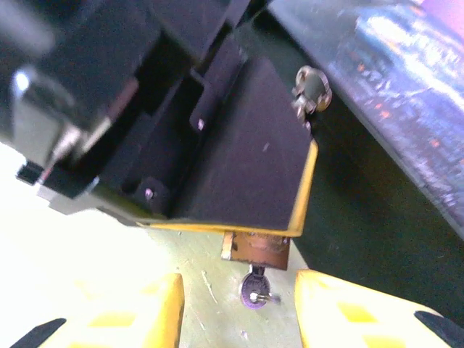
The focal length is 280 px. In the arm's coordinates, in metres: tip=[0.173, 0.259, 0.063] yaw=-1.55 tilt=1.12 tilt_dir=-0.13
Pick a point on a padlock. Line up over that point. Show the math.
Padlock: pixel (255, 249)
Where the gripper would land: (207, 317)
Offset right in the image ≈ 0.008 m
Offset up in the image ≈ 0.016 m
Image right, in the arm's axes = (cos(yaw), sin(yaw)) = (cos(-1.55), sin(-1.55)) = (0.021, -1.000)
Image up, in the arm's axes = (-sin(yaw), cos(yaw)) = (1.000, 0.021)
Move = offset right × image right + offset up × image up = 0.008 × (0.021, -1.000) + 0.016 × (1.000, 0.021) = (0.016, -0.008) m
New position = tip + move = (0.173, 0.259) + (0.016, -0.008) = (0.189, 0.251) m
Distance to move = √(0.016² + (-0.008)²) = 0.018 m
Lined up before moving (within 0.02 m)? 0.018 < 0.02, so yes
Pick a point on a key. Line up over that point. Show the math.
Key: pixel (254, 292)
Where the gripper would land: (207, 317)
Offset right in the image ≈ 0.013 m
Offset up in the image ≈ 0.005 m
Image right, in the arm's axes = (cos(yaw), sin(yaw)) = (cos(-1.55), sin(-1.55)) = (0.021, -1.000)
Image up, in the arm's axes = (-sin(yaw), cos(yaw)) = (1.000, 0.021)
Move = offset right × image right + offset up × image up = 0.013 × (0.021, -1.000) + 0.005 × (1.000, 0.021) = (0.005, -0.013) m
New position = tip + move = (0.173, 0.259) + (0.005, -0.013) = (0.178, 0.246) m
Distance to move = √(0.005² + (-0.013)²) = 0.014 m
Lined up before moving (within 0.02 m)? 0.014 < 0.02, so yes
